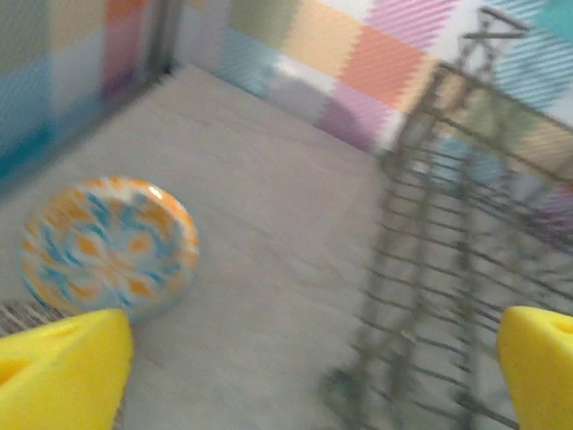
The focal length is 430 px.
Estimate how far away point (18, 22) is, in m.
0.37
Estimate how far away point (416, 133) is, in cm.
60.9
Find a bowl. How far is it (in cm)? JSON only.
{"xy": [112, 242], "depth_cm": 35.5}
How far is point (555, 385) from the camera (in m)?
0.07
